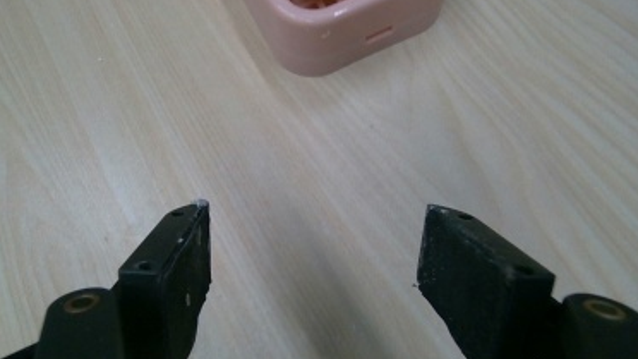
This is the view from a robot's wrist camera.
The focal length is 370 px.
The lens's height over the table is 0.154 m.
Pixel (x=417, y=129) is 0.000 m above the table.
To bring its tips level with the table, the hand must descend 0.044 m.
